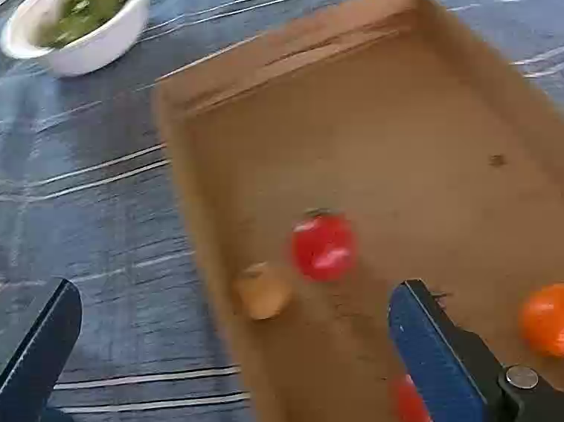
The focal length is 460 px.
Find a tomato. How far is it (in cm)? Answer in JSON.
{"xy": [321, 241], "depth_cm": 21.6}
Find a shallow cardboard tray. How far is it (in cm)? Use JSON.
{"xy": [375, 110], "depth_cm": 28.9}
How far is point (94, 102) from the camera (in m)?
0.37
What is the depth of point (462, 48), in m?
0.28
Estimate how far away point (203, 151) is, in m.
0.30
